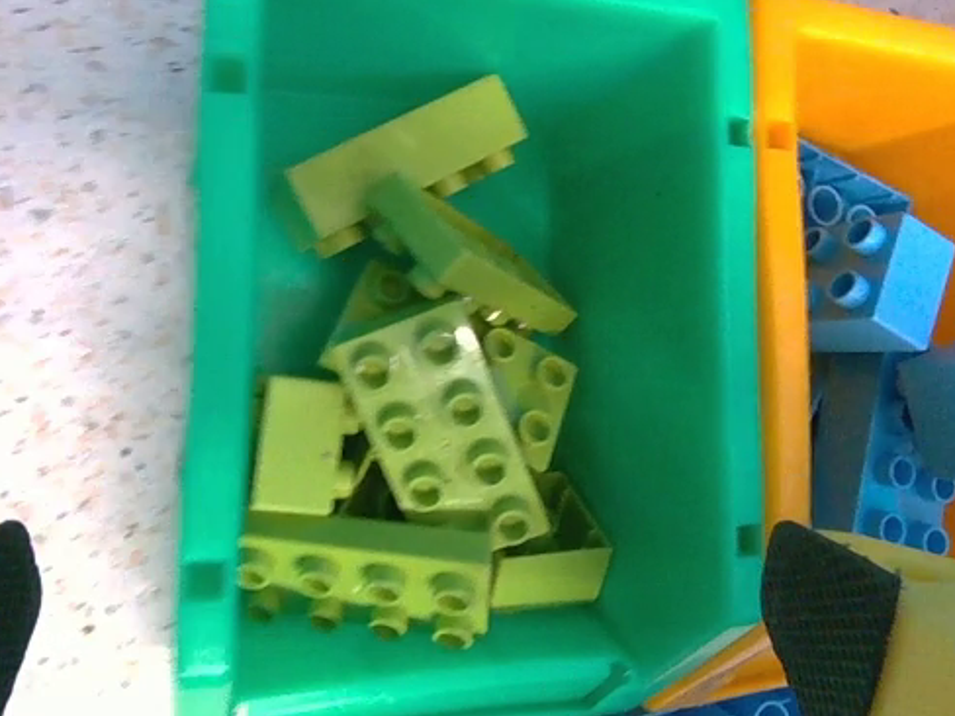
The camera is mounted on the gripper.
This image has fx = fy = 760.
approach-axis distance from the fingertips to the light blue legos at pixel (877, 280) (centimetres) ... 10.7
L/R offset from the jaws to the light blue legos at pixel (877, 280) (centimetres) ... right 12.1
